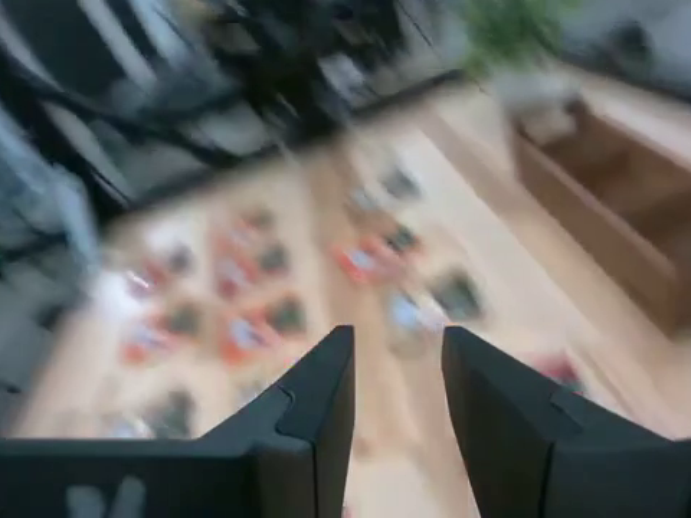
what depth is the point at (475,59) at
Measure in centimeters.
55cm.

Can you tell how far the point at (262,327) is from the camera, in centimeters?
42cm.

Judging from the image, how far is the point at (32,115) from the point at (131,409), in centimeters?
49cm.

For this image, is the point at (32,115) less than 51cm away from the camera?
No.

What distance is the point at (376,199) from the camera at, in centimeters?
53cm.

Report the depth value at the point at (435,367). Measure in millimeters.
322mm.

